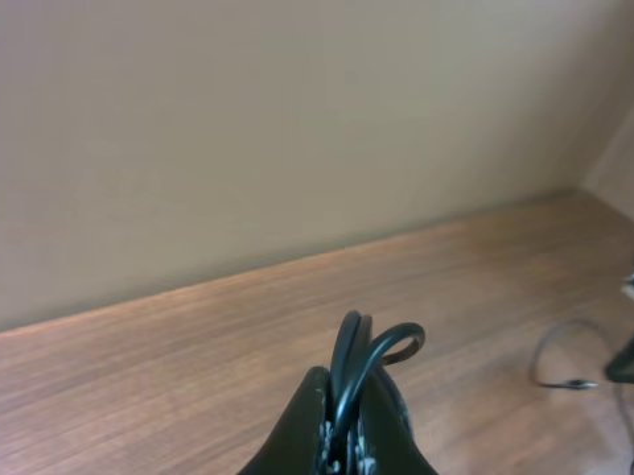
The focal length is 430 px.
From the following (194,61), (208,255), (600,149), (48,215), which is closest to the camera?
(194,61)

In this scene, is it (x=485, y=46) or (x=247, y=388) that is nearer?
(x=247, y=388)

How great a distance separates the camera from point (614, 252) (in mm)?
791

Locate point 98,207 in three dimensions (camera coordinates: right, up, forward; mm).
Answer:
(-235, 32, 477)

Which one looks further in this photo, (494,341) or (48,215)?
(494,341)

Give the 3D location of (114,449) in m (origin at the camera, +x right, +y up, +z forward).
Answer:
(-0.195, -0.204, 0.422)

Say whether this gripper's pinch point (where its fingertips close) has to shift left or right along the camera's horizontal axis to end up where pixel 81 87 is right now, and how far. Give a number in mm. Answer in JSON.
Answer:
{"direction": "left", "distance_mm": 217}

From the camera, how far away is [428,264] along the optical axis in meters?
0.691

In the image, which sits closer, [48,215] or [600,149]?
[48,215]

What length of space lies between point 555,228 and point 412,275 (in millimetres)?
374

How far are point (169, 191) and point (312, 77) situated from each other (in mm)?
211

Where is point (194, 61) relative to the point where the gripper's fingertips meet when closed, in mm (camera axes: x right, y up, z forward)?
(-124, 206, 330)

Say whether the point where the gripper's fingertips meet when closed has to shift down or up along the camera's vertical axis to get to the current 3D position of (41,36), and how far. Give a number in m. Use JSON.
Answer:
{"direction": "up", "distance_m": 0.197}

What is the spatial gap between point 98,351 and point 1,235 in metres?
0.158

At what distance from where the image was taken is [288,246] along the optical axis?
2.142ft

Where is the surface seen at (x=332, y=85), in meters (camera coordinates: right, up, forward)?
(0.019, 0.182, 0.511)

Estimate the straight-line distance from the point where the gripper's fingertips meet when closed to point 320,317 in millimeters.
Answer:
490

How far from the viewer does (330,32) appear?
0.467 metres

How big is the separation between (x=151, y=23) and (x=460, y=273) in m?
0.543

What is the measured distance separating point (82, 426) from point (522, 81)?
745 mm

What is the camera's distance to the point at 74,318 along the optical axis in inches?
20.87

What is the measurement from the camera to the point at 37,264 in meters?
0.487

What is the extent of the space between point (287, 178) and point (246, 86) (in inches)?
5.57

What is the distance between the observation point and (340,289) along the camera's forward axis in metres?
0.623

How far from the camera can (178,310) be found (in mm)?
559

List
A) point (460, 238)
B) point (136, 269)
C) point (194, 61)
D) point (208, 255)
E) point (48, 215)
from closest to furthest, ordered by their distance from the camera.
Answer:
point (194, 61), point (48, 215), point (136, 269), point (208, 255), point (460, 238)

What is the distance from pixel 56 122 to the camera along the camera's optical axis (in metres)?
0.406
